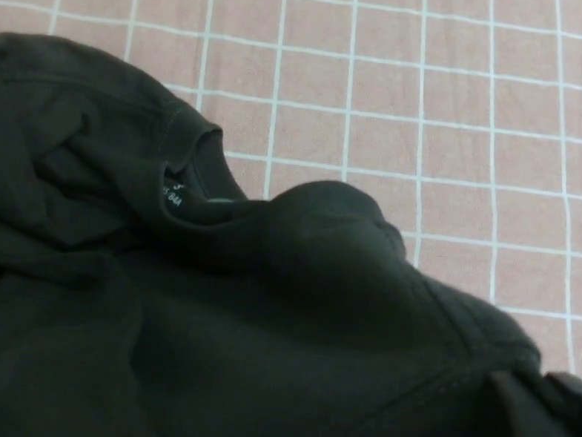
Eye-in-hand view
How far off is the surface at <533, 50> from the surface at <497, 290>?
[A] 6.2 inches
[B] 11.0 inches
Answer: [A]
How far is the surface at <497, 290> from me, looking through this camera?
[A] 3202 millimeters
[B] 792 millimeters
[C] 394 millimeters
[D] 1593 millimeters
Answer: [C]
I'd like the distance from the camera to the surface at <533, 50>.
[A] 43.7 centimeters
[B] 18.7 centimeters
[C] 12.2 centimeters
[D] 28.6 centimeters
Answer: [A]
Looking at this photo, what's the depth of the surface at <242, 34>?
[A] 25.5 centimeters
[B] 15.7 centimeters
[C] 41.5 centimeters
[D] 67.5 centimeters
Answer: [C]
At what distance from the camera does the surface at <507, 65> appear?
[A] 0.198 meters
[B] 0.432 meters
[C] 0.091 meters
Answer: [B]
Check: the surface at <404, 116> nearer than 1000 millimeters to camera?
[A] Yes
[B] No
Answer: [A]
